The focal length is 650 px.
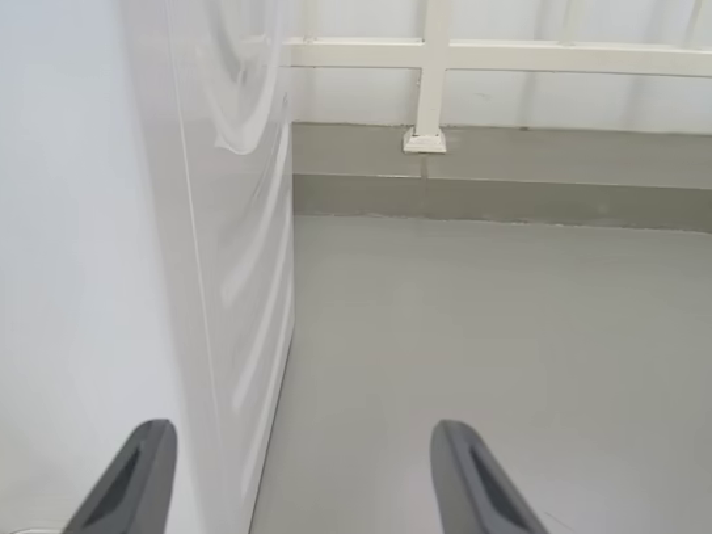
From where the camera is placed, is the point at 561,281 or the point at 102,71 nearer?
the point at 102,71

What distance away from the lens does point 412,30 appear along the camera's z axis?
4.051 ft

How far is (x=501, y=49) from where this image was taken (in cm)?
117.6

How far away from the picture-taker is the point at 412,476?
0.64 m

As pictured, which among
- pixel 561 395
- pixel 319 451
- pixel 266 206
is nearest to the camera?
pixel 266 206

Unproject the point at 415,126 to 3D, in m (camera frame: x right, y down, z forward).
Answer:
(0.099, -0.248, 1.248)

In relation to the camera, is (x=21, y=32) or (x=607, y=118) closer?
(x=21, y=32)

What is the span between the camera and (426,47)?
118.0cm

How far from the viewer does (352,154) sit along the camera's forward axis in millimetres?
1205

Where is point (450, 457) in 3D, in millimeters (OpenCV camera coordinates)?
(15, 30, 100)

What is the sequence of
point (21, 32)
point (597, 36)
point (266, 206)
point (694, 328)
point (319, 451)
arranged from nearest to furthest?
1. point (21, 32)
2. point (266, 206)
3. point (319, 451)
4. point (694, 328)
5. point (597, 36)

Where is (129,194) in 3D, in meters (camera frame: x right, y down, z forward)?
(-0.098, -0.031, 0.275)

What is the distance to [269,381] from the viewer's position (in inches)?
25.15

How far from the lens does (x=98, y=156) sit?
267 millimetres

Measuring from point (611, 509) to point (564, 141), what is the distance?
817 millimetres

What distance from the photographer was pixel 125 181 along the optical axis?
0.894 ft

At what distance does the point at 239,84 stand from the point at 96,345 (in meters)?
0.21

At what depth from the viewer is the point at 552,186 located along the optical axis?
1122 mm

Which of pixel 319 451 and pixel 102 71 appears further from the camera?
pixel 319 451

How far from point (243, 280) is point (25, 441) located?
0.19m

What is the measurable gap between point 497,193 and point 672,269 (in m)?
0.29

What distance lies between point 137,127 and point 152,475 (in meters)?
0.21

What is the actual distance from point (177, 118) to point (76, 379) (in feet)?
0.48
